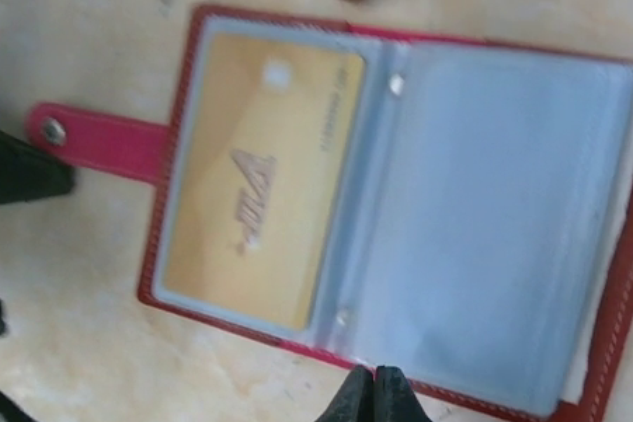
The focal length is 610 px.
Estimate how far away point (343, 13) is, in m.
0.189
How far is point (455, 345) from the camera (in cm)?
17.5
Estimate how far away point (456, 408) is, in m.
0.184
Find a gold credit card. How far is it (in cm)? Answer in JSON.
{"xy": [268, 142], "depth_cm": 19.0}
